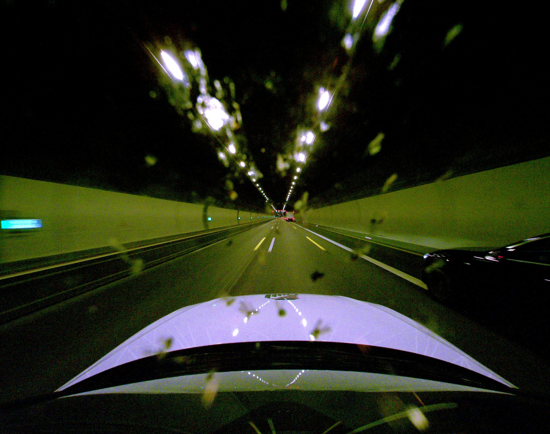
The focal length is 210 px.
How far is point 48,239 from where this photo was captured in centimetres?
838

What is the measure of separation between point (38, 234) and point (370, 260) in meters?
12.6

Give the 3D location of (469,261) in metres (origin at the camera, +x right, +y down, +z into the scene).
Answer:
(2.85, 0.67, 3.07)

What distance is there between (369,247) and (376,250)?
54 cm

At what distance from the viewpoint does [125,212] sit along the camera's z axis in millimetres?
12729

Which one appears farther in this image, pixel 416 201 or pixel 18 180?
pixel 416 201

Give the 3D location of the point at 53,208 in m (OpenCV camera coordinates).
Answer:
(-9.51, -0.29, 8.69)

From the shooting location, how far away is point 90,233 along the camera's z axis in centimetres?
1027

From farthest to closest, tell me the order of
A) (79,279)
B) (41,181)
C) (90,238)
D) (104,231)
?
(104,231), (90,238), (41,181), (79,279)

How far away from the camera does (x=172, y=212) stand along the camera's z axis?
1832 cm

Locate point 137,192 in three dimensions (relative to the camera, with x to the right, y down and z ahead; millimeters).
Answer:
(-9214, -1523, 13389)

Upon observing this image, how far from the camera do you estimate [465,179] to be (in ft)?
25.7

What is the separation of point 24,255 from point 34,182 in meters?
2.73

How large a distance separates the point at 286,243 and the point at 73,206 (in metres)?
10.4

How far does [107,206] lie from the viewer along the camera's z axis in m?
11.4

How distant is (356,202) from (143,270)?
57.6ft

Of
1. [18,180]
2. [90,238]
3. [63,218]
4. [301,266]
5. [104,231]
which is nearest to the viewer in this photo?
[301,266]

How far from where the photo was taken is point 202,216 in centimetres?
2510

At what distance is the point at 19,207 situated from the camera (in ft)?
24.7

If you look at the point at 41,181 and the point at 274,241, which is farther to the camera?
the point at 274,241

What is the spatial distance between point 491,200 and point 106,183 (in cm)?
1698

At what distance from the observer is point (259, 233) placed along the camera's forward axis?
19470 millimetres

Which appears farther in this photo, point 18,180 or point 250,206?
point 250,206
